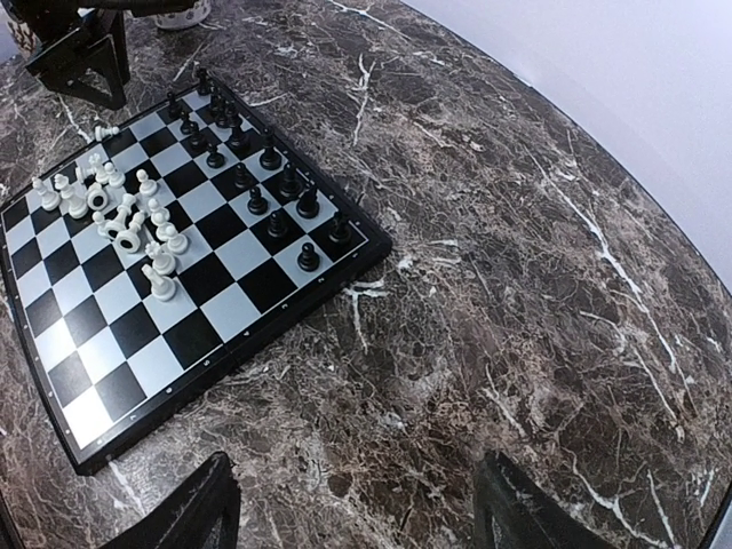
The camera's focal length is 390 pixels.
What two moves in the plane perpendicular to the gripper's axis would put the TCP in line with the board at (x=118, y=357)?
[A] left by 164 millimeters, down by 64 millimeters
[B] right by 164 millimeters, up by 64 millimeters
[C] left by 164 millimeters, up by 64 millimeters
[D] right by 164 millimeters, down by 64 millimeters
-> A
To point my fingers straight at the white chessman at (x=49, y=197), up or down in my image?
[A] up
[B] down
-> A
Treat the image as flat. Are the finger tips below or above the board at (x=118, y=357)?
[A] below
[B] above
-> A
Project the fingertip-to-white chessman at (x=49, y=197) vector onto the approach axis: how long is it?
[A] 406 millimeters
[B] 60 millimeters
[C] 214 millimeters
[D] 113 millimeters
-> C
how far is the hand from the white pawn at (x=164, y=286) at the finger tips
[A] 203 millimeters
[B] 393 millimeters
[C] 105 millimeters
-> A
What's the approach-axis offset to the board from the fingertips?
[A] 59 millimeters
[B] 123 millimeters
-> B
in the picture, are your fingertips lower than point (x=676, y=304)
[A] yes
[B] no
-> A
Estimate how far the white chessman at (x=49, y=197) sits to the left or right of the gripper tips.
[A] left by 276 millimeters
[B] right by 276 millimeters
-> A
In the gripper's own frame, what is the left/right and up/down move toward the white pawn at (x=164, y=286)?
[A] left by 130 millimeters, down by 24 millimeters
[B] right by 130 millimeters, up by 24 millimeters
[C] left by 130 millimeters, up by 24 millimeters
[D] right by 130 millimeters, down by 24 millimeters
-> A
